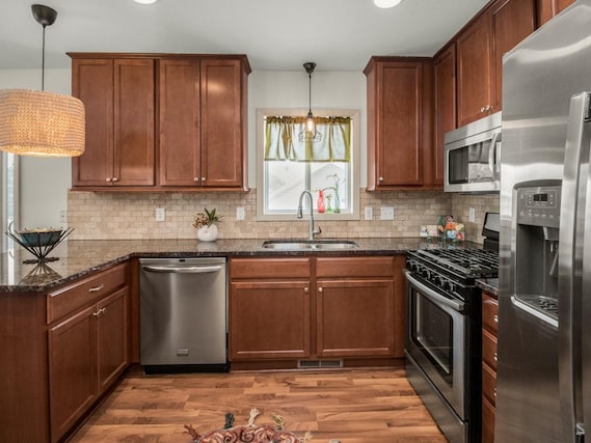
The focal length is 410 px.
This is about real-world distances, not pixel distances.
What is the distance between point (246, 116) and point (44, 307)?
85.9 inches

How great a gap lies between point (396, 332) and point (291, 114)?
2.06 m

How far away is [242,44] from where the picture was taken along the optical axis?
3.07 m

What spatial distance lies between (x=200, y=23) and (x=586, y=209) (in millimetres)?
2600

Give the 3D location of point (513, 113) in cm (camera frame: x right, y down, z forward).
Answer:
(69, -34, 128)

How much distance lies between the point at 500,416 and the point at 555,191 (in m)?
0.78

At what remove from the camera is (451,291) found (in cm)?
205

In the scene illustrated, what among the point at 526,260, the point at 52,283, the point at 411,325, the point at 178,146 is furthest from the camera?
the point at 178,146

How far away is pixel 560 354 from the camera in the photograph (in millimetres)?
968

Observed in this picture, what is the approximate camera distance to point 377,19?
267 centimetres

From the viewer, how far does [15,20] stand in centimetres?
271

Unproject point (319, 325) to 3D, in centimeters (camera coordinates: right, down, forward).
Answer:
(18, 76, 296)

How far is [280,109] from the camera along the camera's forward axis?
11.9 feet

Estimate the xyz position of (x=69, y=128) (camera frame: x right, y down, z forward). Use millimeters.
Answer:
(-1310, -541, 2361)

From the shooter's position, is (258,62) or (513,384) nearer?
(513,384)

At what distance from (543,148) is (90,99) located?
3.23 m

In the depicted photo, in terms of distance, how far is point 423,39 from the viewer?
9.82 ft

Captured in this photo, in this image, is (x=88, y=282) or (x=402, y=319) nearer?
(x=88, y=282)

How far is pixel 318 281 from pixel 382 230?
1035 millimetres

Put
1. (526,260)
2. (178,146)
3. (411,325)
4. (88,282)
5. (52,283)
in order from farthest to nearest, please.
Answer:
(178,146), (411,325), (88,282), (52,283), (526,260)

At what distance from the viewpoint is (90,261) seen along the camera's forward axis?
7.99 ft

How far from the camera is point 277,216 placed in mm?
3653

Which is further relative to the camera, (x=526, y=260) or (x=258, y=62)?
(x=258, y=62)
